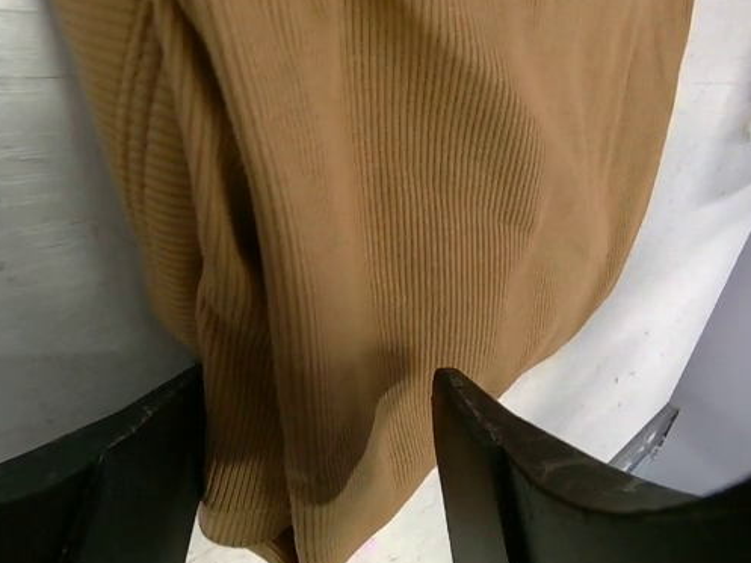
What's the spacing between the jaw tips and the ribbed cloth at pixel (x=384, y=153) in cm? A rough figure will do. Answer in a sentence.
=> From the end effector fingertips to the ribbed cloth it is 6 centimetres.
